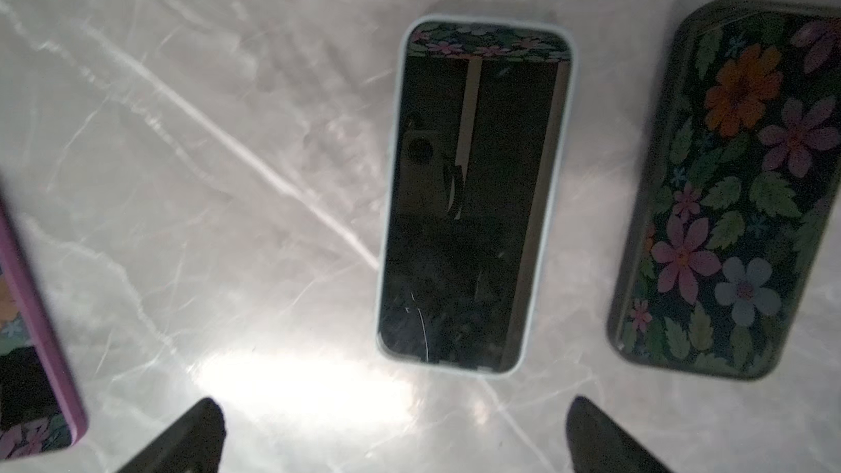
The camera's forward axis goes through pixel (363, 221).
Measured from the gripper fingertips, where does the dark-edged phone sit? Use cm and the camera axes x right, y down, z forward, and give x, y, z.
(14.6, -6.1, 5.0)
